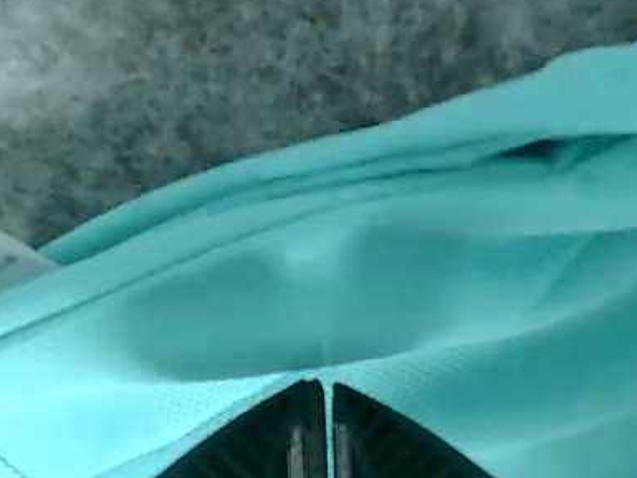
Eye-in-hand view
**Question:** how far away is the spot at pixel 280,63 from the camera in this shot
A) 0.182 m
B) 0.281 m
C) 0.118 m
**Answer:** C

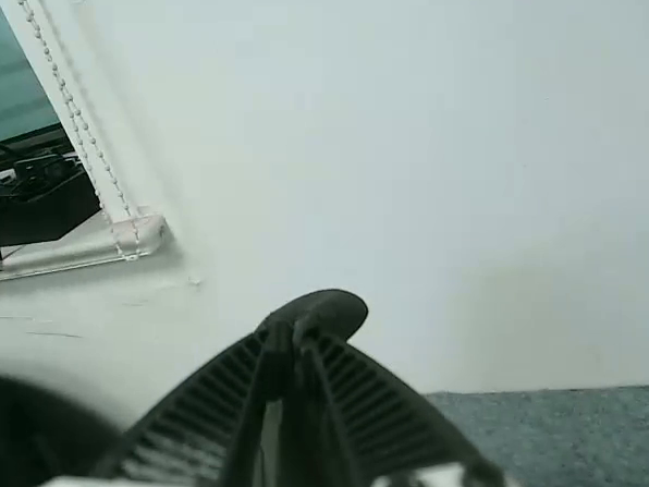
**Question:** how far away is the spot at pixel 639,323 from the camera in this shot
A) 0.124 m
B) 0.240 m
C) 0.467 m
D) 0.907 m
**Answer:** C

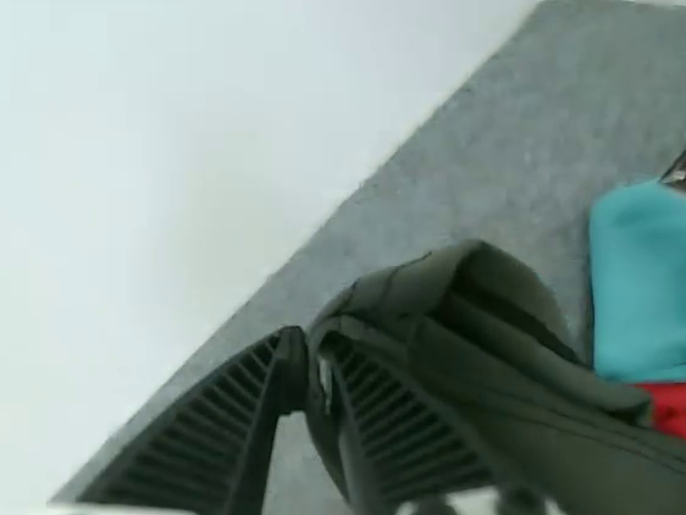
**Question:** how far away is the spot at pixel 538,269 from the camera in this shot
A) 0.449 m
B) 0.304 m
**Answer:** A

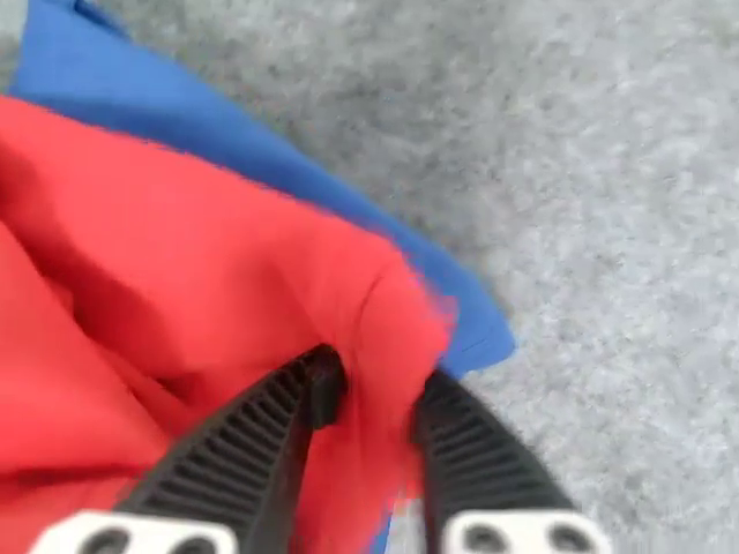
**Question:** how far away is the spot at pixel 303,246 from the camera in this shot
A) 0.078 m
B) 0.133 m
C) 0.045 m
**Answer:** B

